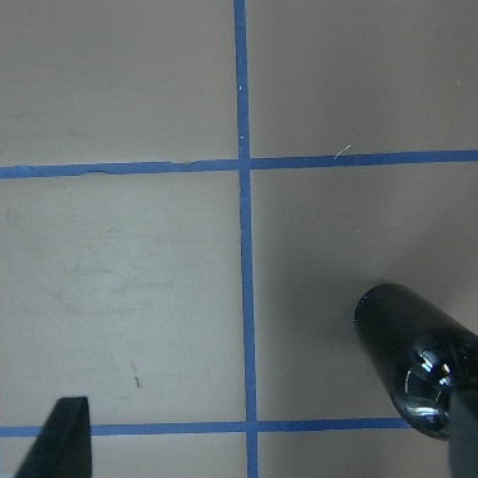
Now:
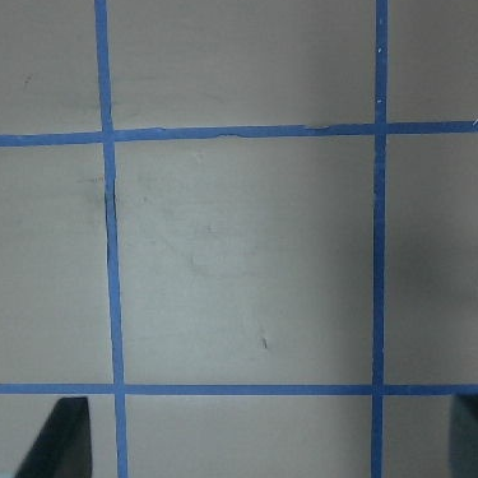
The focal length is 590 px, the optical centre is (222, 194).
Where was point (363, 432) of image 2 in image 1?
[239, 471]
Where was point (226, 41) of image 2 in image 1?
[90, 80]
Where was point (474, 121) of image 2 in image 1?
[335, 156]
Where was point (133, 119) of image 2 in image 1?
out of view
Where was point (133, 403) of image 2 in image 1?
[5, 446]
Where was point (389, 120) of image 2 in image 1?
[252, 156]
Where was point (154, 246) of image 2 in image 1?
[24, 285]
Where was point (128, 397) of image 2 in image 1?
[0, 439]
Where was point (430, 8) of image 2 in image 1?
[287, 47]
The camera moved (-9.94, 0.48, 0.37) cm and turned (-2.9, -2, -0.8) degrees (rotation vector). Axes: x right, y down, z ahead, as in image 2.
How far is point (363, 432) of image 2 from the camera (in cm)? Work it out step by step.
Same point in image 1: (239, 471)
Lens distortion: small
Without the rotation = (239, 471) rotated by (2.9, 2, 0.8) degrees = (255, 436)
Parallax in x = 255 - 363 = -108 px
Pixels from centre = 255 - 222 = 33 px
Depth = (focal length * move right - pixels from centre * move ahead) / parallax = (590 * (-9.94) - 33 * 0.37) / (-108) = (-5864.6 - 12.21) / (-108) = -5876.81 / (-108) = 54.4 cm
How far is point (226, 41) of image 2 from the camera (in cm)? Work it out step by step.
Same point in image 1: (90, 80)
Lens distortion: small
Without the rotation = (90, 80) rotated by (2.9, 2, 0.8) degrees = (112, 48)
Parallax in x = 112 - 226 = -114 px
Pixels from centre = 112 - 222 = -110 px
Depth = (focal length * move right - pixels from centre * move ahead) / parallax = (590 * (-9.94) - (-110) * 0.37) / (-114) = (-5864.6 - (-40.7)) / (-114) = -5823.9 / (-114) = 51.1 cm
